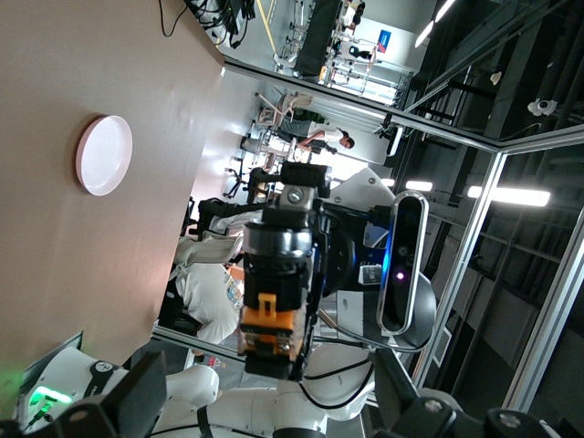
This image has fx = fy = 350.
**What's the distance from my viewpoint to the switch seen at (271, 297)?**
The camera's distance to the switch seen at (271, 297) comes out to 0.230 metres.

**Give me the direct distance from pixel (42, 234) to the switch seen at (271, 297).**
A string stretched from pixel (42, 234) to the switch seen at (271, 297) would measure 0.665 metres.

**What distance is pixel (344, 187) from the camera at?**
Pixel (344, 187) has a depth from the camera of 0.344 metres.

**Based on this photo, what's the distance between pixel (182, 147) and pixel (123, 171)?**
Going straight from pixel (182, 147) to pixel (123, 171) covers 0.405 metres.

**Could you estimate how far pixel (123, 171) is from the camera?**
Pixel (123, 171) sits 0.890 metres from the camera.

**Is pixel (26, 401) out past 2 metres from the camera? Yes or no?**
No.

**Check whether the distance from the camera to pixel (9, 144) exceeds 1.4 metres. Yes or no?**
No.

